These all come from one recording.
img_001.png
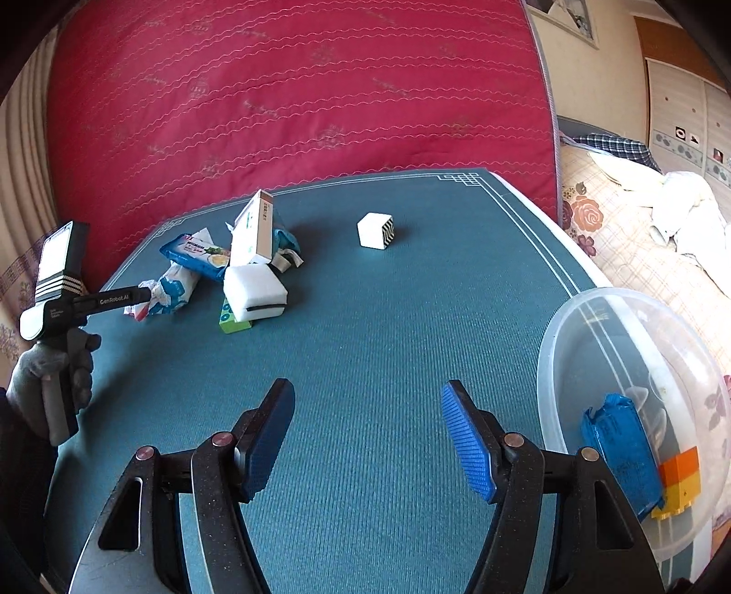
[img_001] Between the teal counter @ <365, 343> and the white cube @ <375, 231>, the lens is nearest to the teal counter.
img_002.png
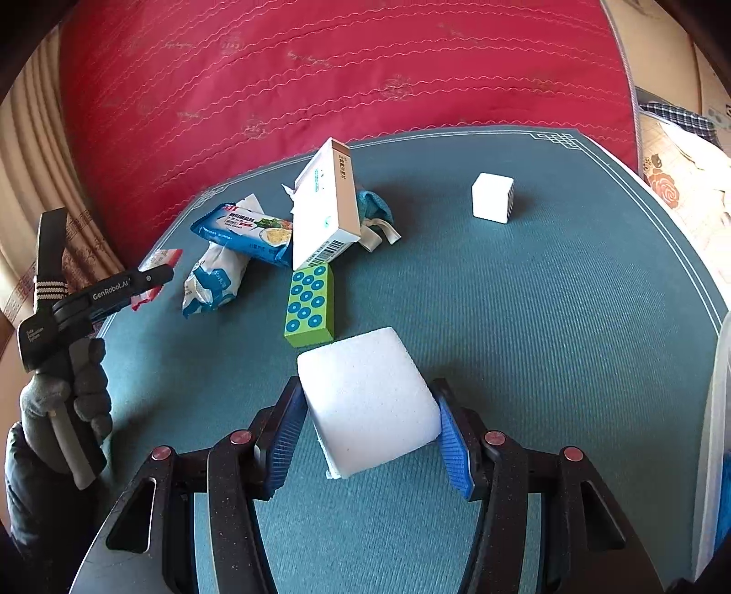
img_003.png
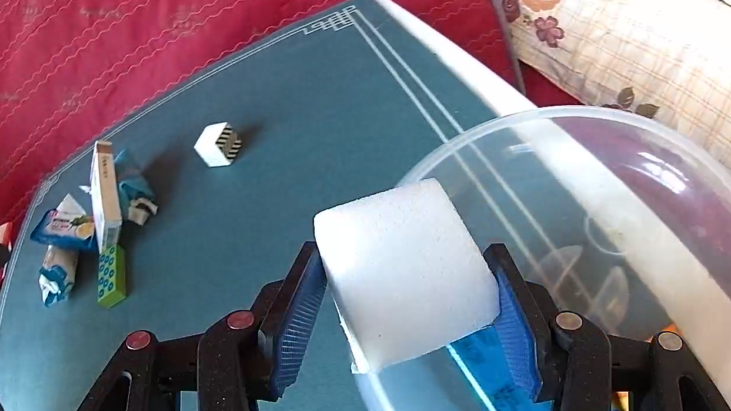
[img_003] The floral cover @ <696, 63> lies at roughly fifty-eight centimetres from the camera.
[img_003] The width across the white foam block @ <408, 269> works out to five centimetres.
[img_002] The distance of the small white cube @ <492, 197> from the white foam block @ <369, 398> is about eighteen centimetres.
